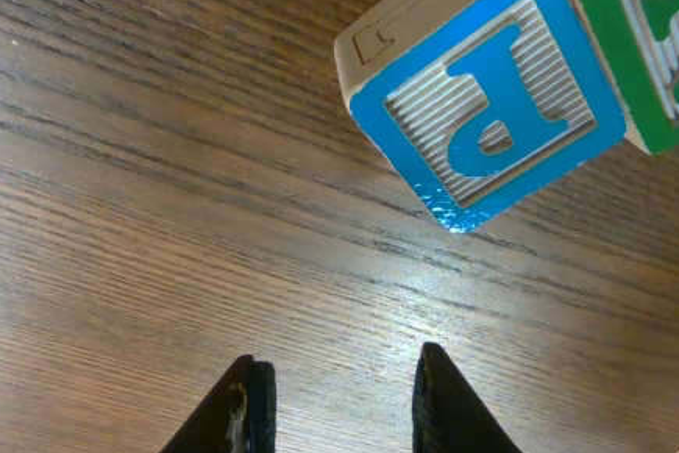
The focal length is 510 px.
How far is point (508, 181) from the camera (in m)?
0.075
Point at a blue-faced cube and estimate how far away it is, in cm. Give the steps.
Location: (483, 102)
Edges: (372, 140), (576, 18)
Span in pixels = √((576 - 372)² + (140 - 18)²) = 238 px
True span ≈ 3.0 cm
Distance from the camera = focal length · true span / span in pixels = 510 · 3.0 / 238 = 6.4 cm
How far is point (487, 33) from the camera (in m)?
0.063
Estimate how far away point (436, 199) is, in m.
0.076
